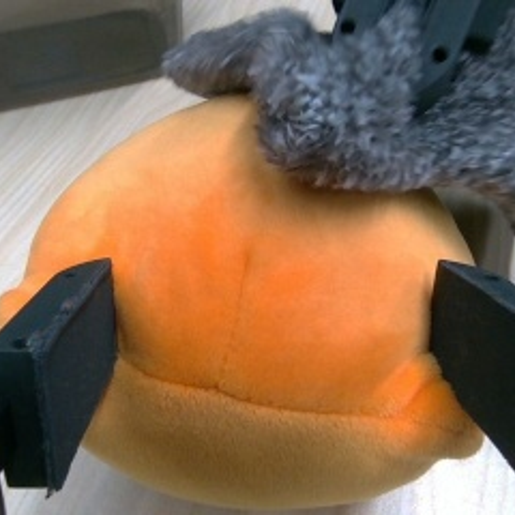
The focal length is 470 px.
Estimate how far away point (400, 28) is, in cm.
8.9
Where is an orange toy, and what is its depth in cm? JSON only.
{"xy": [249, 322], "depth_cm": 8.4}
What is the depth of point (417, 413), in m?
0.084
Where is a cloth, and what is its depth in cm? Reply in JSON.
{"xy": [440, 119], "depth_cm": 10.2}
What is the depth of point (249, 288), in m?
0.085
